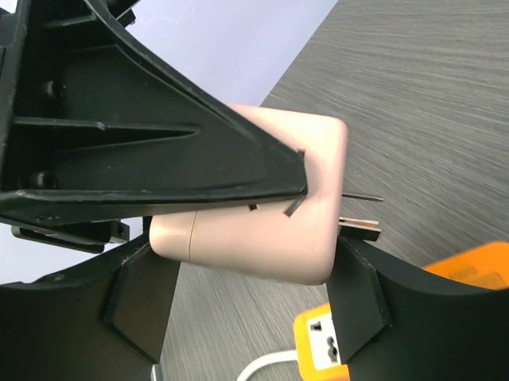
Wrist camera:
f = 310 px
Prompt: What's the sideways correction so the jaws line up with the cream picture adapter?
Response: Right by 1.1 cm

